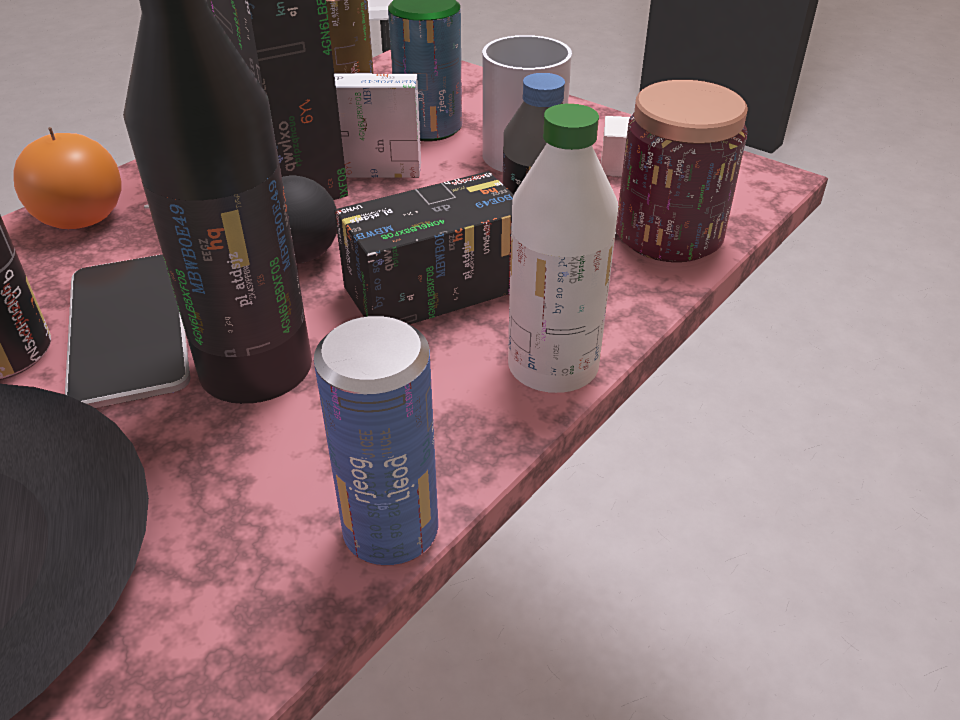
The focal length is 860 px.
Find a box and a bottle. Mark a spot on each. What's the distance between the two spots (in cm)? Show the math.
Box: pixel (379, 125), depth ≈ 74.8 cm
Bottle: pixel (561, 257), depth ≈ 49.5 cm
Difference in the image plane ≈ 19.8 cm
Depth difference = 74.8 − 49.5 = 25.3 cm
Total distance = √(difference in the image plane² + depth difference²) = √(19.8² + 25.3²) = 32.1 cm
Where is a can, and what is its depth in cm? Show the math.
Pixel: (432, 59)
Opposite edges: (392, 70), (461, 69)
Size in pixels = √((461 − 392)² + (70 − 69)²) = 69 px
True size ≈ 6.4 cm
Distance = focal length × true size / size in pixels = 860 × 6.4 / 69 = 79.8 cm
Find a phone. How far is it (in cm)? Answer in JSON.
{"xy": [124, 334], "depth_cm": 59.8}
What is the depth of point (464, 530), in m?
0.480
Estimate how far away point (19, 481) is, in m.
0.501
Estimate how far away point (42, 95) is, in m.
2.660
